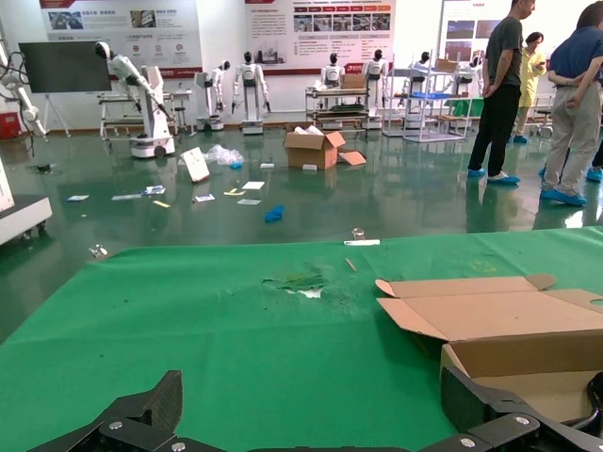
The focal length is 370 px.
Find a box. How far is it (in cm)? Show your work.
Pixel: (306, 150)
Edge pixels: (287, 151), (337, 150)
Size in the image = √((337 − 287)² + (151 − 150)²) = 50 px
Actual size ≈ 54.8 cm
Depth = focal length × actual size ÷ size in the image = 370 × 54.8 ÷ 50 = 405.5 cm
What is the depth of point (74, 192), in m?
3.427
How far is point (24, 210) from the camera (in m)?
2.355
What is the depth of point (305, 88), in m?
5.611
